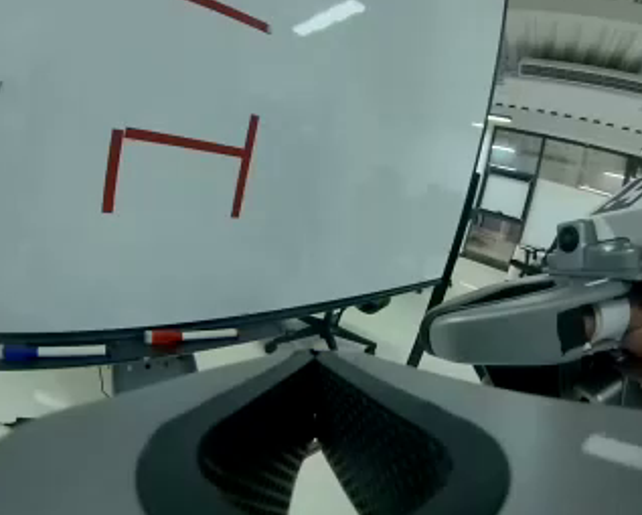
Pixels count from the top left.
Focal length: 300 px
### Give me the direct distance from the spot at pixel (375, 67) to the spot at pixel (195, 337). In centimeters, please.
45.0 cm

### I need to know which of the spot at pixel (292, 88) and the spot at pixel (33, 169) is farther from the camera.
the spot at pixel (292, 88)

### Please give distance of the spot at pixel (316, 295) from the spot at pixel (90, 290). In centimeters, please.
32.8 cm

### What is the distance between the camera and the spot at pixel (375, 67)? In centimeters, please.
39.9 cm

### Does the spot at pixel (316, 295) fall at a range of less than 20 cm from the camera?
nope

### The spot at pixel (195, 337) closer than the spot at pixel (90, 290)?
nope

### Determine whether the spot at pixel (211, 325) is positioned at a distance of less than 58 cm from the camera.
yep

